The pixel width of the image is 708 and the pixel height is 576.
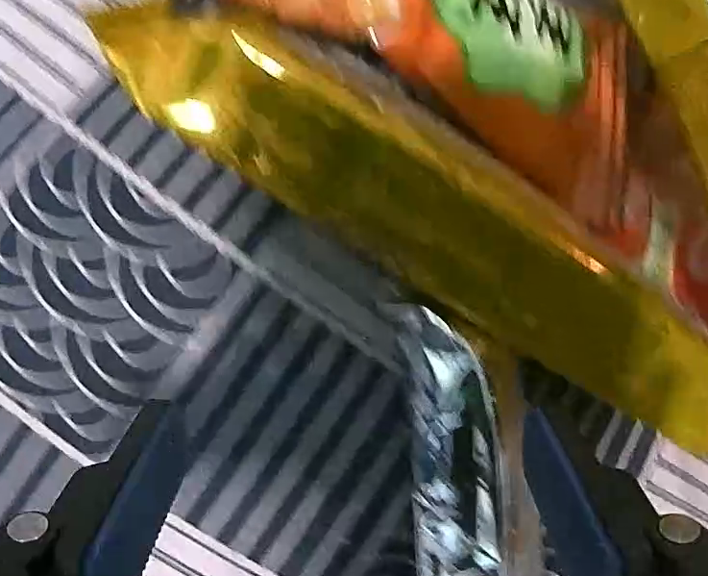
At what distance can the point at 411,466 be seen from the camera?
0.170m

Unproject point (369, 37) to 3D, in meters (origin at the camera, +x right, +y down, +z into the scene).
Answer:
(0.004, -0.064, 0.141)

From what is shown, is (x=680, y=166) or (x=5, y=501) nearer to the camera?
(x=5, y=501)

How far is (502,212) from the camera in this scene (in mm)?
138

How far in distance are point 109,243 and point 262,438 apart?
0.227ft

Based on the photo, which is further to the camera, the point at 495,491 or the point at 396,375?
the point at 396,375

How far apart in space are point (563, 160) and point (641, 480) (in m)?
0.113

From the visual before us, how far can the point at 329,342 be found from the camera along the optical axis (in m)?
0.171

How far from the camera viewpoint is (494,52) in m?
0.143

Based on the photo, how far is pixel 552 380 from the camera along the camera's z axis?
17.7 centimetres

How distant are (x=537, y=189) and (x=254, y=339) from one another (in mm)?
92

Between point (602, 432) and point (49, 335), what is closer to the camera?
point (49, 335)

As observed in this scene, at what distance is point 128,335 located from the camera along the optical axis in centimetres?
15.4

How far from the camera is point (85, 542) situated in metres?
0.071

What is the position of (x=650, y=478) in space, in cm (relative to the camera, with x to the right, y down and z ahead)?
(10.4, 6.8, 18.2)

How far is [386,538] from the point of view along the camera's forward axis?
164 millimetres

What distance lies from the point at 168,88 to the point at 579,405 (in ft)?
0.512

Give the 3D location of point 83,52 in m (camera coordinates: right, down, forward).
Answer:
(-0.082, -0.070, 0.155)

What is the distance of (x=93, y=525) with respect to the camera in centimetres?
7.5

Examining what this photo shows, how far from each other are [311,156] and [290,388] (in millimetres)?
66

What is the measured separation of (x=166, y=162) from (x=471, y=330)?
0.321ft
